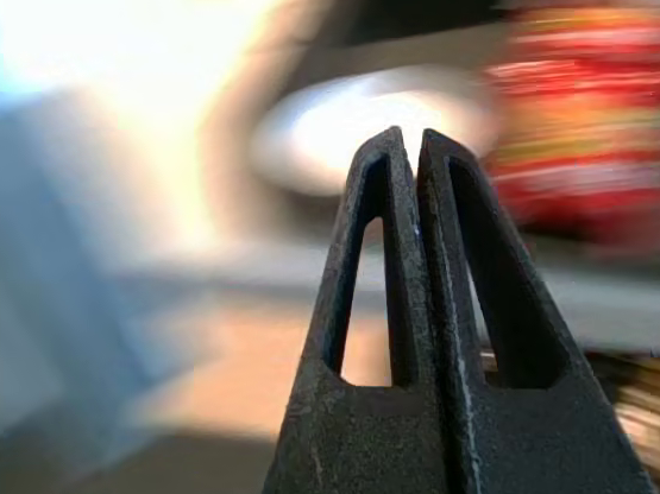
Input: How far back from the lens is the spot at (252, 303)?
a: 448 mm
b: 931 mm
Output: a: 448 mm
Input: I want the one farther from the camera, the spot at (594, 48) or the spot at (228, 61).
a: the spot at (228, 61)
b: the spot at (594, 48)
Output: a: the spot at (228, 61)
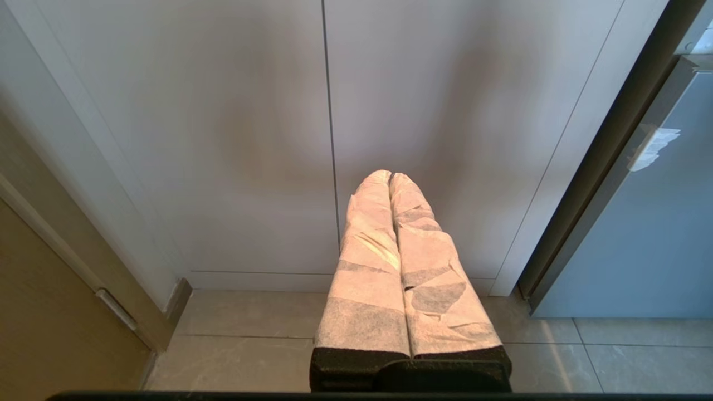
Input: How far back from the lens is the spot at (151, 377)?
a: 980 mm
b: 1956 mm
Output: a: 980 mm
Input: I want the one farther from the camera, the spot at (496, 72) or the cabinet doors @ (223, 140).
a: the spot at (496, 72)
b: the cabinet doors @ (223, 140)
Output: b: the cabinet doors @ (223, 140)
